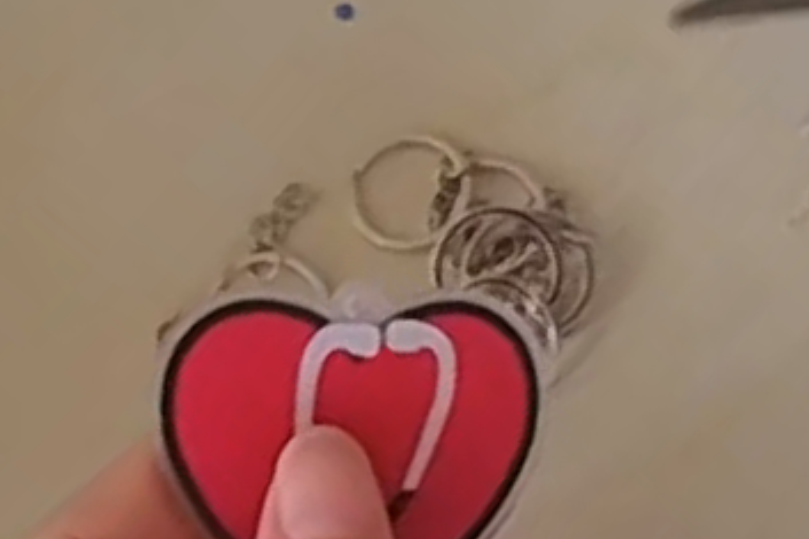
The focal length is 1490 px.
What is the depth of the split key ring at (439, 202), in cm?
29.3
